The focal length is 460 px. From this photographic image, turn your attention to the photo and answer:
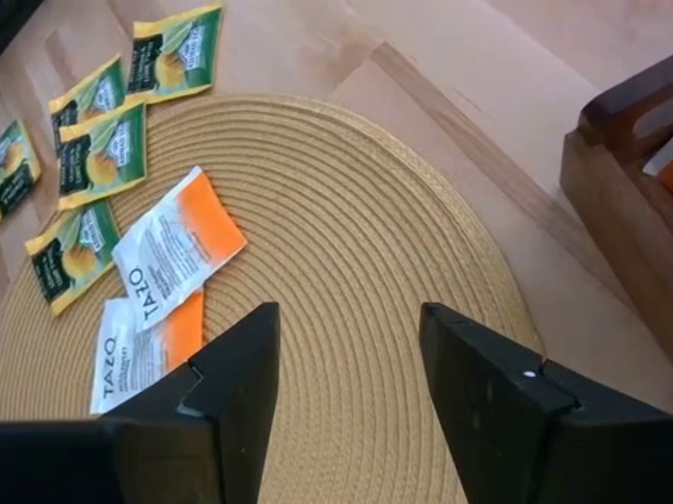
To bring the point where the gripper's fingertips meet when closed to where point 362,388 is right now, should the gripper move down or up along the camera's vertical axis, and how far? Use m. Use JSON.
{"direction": "down", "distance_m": 0.043}

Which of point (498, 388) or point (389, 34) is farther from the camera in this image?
point (389, 34)

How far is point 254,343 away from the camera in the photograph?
0.267 ft

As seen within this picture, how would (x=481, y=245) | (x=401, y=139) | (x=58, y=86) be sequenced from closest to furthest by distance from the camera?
(x=481, y=245), (x=401, y=139), (x=58, y=86)

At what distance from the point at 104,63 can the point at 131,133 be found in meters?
0.082

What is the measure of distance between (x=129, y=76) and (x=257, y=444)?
1.013 ft

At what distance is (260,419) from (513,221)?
0.493 ft

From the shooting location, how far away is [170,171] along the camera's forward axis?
0.281 metres

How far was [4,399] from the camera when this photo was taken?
0.989 feet

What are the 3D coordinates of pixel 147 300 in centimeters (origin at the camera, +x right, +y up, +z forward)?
(-10.9, -2.8, 25.8)

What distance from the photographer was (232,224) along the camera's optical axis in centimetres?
24.8

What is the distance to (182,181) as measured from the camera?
0.266 m

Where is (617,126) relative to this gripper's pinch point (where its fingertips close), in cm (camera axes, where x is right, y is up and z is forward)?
(7.6, 5.4, 2.5)

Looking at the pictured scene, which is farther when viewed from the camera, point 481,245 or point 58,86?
point 58,86

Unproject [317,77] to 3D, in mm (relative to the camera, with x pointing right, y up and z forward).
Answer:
(-11, 97, 251)

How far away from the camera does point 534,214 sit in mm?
193

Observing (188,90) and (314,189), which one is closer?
(314,189)

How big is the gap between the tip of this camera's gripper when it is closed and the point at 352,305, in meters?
0.106

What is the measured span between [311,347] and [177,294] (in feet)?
0.278

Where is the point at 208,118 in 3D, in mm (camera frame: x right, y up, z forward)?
(-79, 82, 276)

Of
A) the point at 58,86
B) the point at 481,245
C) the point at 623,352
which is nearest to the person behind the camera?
the point at 623,352

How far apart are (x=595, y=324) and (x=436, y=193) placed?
82mm

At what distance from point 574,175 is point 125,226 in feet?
0.824

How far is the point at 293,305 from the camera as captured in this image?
8.94 inches

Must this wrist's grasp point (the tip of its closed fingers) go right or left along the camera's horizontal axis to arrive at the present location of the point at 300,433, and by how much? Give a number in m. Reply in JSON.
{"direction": "left", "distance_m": 0.022}

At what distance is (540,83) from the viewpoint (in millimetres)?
203

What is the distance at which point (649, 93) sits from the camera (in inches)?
4.93
